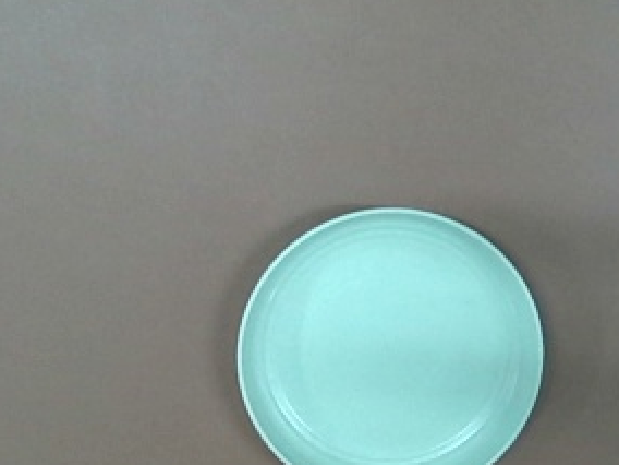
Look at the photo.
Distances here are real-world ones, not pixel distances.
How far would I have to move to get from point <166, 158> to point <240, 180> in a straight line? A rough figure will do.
5 cm

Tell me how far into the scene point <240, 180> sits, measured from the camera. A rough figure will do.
56 cm

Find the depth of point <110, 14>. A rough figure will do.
55 cm

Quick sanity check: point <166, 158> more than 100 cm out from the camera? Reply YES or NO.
NO

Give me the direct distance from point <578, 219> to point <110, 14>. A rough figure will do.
33 cm

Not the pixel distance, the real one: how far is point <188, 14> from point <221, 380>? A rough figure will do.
24 cm

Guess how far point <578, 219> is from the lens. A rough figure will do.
56 cm

